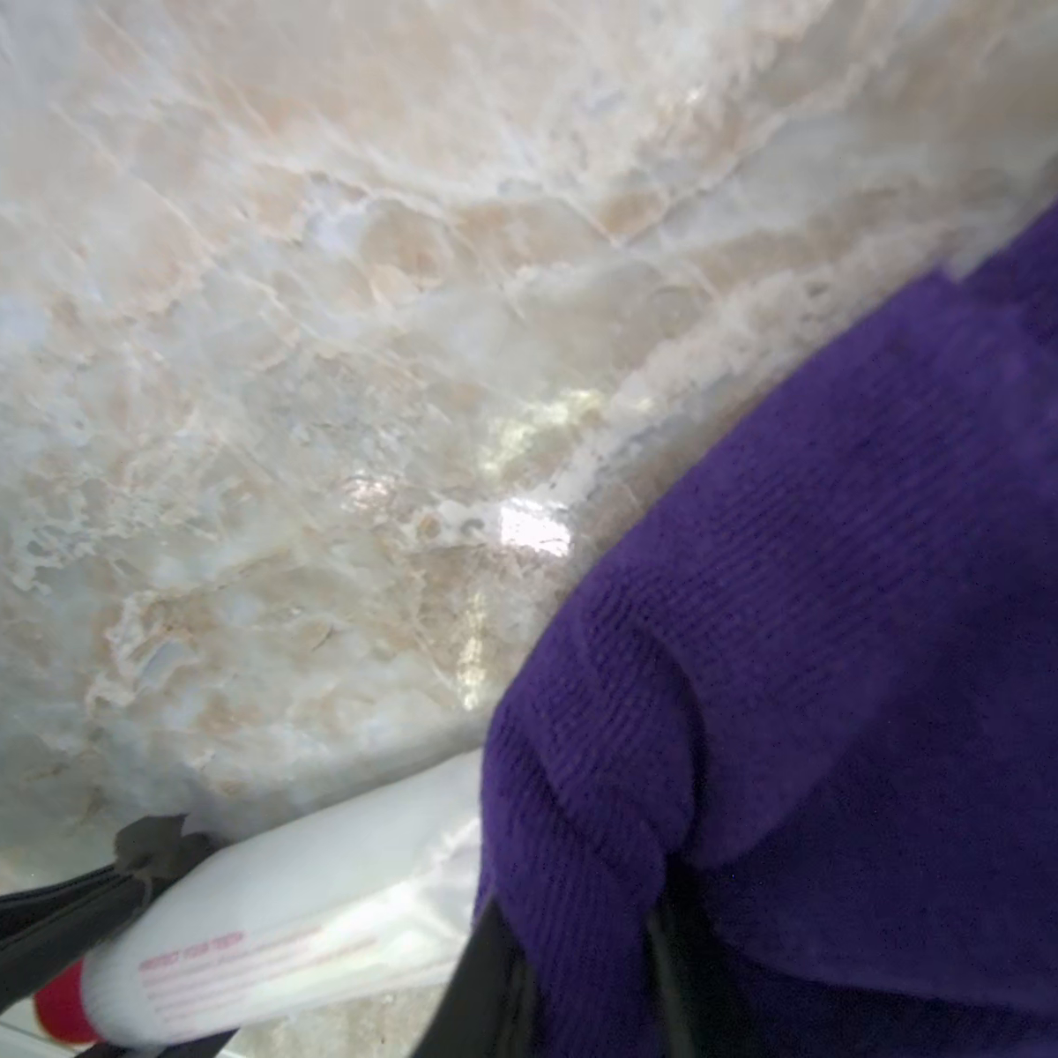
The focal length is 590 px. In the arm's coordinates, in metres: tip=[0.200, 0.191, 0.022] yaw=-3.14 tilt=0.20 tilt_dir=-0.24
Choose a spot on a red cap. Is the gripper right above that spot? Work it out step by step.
Red cap: at (58, 1001)
Where the gripper would land: (630, 785)
Offset right in the image ≈ -0.114 m
Offset up in the image ≈ -0.050 m
Image right, in the arm's axes = (cos(yaw), sin(yaw)) = (cos(-3.14), sin(-3.14)) = (-1.000, -0.002)
Image up, in the arm's axes = (-sin(yaw), cos(yaw)) = (0.002, -1.000)
Move = offset right * image right + offset up * image up = -0.114 * (-1.000, -0.002) + (-0.050) * (0.002, -1.000) = (0.114, 0.050) m
Target = tip + move = (0.200, 0.191) + (0.114, 0.050) = (0.314, 0.241) m
Distance to move = sqrt(0.114^2 + 0.050^2) = 0.124 m
Lined up (within 0.02 m)? 0.124 >= 0.02, so no
